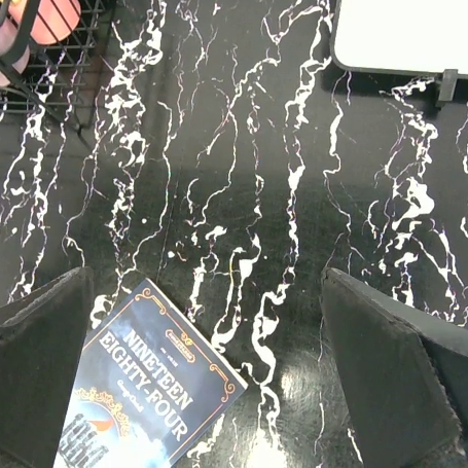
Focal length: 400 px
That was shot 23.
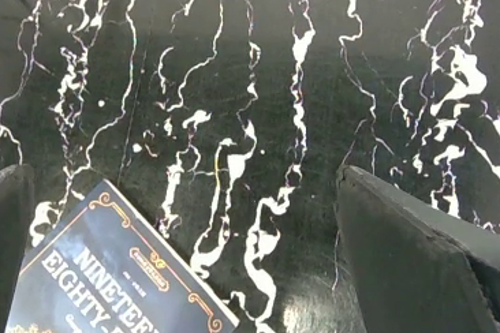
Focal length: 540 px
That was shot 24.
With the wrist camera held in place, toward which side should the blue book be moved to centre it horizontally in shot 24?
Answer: Right
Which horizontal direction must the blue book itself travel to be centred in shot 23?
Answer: Right
